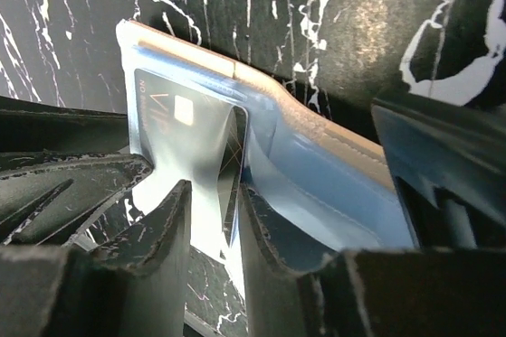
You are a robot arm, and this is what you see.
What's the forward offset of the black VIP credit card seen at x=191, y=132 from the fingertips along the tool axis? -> 1.6 centimetres
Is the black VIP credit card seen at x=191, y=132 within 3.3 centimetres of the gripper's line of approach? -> yes
